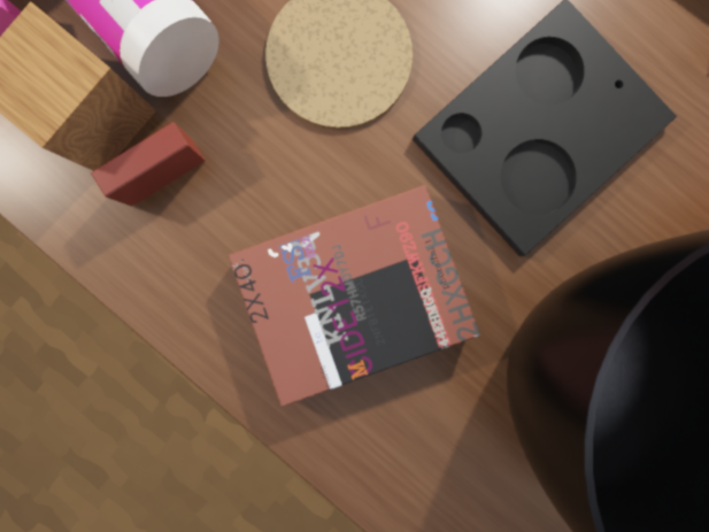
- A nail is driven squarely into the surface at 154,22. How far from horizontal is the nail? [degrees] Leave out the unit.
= 88
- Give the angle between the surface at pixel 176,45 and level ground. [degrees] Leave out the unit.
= 90
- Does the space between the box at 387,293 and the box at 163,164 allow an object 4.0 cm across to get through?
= Yes.
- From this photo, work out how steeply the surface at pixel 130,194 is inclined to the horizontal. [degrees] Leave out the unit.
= 90
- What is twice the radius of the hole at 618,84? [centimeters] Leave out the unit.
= 0.6
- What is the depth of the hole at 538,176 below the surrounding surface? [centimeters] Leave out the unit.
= 0.5
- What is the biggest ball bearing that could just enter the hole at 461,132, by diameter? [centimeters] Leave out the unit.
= 2.5
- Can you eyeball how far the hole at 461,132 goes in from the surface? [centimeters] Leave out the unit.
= 0.6
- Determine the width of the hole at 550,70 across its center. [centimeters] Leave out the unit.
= 4.3
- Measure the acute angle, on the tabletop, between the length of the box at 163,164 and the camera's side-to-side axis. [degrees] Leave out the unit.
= 32
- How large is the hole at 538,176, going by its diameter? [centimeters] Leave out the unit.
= 4.7
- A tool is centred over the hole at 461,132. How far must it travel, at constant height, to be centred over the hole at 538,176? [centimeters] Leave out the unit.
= 5.4
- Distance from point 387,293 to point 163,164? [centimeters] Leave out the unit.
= 14.8
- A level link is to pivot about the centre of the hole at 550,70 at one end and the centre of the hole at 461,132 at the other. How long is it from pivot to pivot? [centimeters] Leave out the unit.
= 6.7
